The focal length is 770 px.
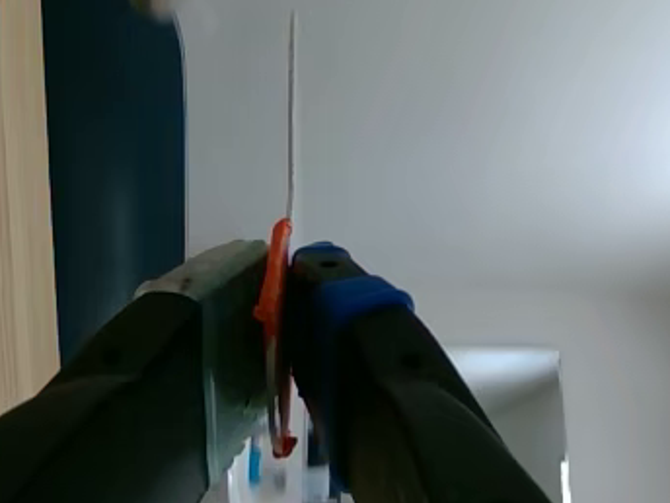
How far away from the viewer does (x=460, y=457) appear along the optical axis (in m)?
0.073

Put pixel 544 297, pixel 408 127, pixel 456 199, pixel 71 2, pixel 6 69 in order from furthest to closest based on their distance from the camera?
pixel 544 297, pixel 456 199, pixel 408 127, pixel 71 2, pixel 6 69

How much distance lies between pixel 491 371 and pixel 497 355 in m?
0.099

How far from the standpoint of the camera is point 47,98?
0.514m

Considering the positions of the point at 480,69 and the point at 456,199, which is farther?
the point at 456,199

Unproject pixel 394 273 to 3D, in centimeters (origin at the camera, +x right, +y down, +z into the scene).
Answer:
(21.2, 8.0, 272.3)

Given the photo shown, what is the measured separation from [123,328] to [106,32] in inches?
19.00

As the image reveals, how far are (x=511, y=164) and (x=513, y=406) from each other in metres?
1.376

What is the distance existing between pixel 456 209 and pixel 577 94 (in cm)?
63.6

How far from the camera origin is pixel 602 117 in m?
1.762

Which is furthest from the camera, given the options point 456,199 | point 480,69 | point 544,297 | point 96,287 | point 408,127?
point 544,297

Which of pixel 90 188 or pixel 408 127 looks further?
pixel 408 127

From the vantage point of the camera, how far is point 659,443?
2676 millimetres

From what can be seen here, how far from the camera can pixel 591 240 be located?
241.9cm

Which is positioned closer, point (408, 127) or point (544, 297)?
point (408, 127)

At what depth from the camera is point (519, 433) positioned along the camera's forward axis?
2971mm

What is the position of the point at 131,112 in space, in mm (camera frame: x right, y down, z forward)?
(-149, -102, 563)

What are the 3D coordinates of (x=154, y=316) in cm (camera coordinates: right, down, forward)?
(-2.3, 0.8, 9.8)

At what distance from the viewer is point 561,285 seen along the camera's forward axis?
9.196 feet

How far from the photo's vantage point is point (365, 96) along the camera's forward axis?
1707mm

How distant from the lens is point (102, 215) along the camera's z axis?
56.6cm

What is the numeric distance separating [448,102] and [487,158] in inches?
11.47

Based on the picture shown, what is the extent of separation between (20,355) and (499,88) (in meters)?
1.379
